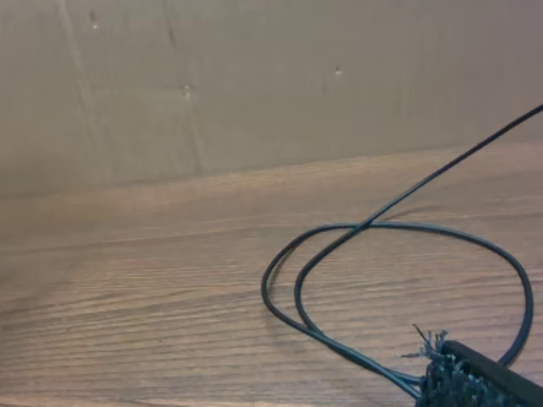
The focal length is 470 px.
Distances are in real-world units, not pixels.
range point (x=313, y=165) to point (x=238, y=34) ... 8 inches
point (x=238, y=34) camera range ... 22 inches
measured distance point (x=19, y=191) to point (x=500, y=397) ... 30 inches
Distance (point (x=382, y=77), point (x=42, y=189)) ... 20 inches
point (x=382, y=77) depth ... 23 inches
